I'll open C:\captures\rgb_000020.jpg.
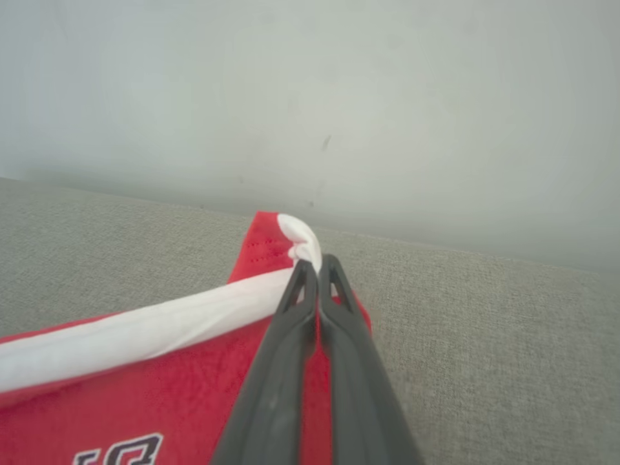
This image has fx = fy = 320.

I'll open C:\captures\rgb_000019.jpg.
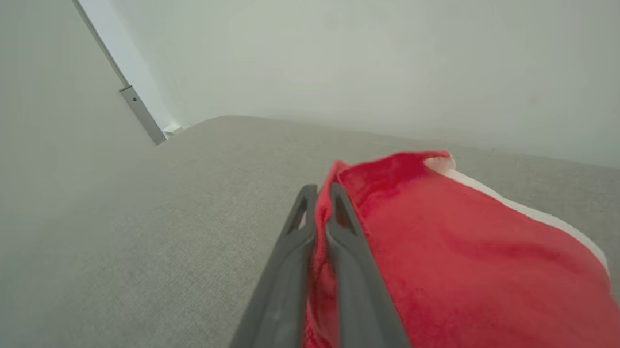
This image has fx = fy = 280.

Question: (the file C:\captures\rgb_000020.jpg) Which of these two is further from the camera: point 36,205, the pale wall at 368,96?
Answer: Point 36,205.

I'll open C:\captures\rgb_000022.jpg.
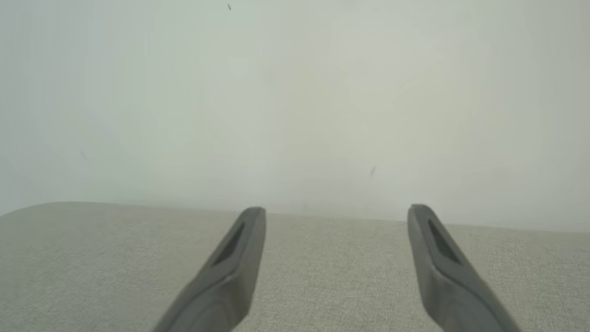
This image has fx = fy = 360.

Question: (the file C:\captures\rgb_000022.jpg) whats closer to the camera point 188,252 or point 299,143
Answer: Point 188,252.

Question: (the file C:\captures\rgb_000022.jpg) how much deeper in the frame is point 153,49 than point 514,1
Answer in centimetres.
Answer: 23.0 cm.

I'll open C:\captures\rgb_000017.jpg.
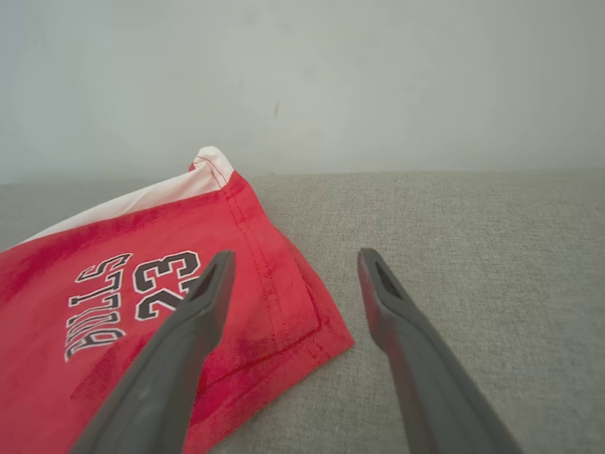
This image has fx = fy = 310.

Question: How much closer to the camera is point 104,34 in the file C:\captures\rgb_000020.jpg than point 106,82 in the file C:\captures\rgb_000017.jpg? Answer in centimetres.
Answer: 6.0 cm.

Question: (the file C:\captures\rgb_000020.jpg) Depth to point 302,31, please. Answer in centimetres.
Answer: 26.6 cm.

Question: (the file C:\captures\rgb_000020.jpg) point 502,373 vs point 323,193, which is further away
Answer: Point 323,193.

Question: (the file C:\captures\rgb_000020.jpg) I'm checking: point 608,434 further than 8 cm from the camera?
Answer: Yes.

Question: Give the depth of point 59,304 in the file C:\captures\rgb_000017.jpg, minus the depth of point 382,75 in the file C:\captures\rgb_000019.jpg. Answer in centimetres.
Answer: -33.3 cm.

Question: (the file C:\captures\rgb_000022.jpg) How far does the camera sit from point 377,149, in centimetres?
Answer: 52.0 cm.

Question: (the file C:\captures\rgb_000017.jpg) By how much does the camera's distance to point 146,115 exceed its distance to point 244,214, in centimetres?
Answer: 22.4 cm.

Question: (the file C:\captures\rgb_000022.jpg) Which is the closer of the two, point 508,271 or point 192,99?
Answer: Point 508,271.

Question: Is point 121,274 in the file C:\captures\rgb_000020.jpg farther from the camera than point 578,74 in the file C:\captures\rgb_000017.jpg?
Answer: No.

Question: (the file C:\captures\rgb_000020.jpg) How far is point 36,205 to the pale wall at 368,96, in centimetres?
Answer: 33.8 cm.

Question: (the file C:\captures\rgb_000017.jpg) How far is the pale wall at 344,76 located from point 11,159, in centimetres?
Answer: 56.8 cm.

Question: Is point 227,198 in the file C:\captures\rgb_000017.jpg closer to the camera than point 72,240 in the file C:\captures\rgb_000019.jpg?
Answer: Yes.

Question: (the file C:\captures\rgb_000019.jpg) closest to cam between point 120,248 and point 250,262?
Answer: Point 250,262.

